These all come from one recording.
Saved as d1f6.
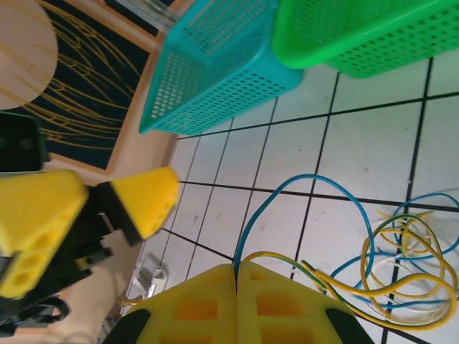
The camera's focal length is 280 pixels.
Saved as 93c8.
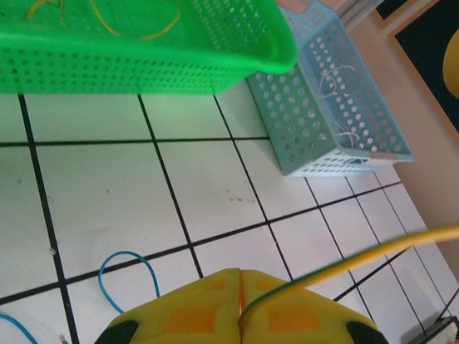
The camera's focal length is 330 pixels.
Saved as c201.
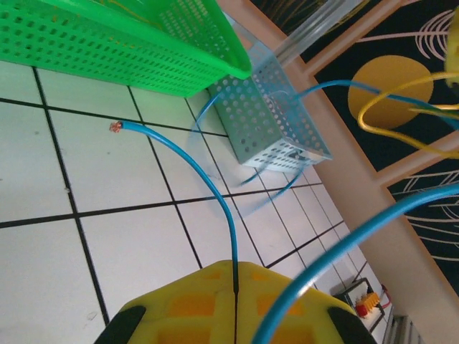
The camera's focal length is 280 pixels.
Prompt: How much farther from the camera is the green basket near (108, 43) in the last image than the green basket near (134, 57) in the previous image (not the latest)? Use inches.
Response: 1.4

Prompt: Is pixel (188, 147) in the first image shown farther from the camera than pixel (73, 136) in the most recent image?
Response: yes

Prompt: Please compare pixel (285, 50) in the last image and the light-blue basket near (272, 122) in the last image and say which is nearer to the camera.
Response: light-blue basket near (272, 122) in the last image

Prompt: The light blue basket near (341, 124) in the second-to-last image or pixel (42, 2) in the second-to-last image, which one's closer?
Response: pixel (42, 2) in the second-to-last image

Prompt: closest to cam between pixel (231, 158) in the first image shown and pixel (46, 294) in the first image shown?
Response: pixel (46, 294) in the first image shown

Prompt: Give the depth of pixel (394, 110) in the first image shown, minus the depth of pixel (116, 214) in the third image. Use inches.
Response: 1.7

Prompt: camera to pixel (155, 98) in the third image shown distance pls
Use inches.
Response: 14.1

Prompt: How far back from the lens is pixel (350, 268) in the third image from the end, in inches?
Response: 10.2

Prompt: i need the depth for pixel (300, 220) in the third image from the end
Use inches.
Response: 12.6

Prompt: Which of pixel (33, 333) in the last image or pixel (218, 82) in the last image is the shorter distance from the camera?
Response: pixel (33, 333) in the last image

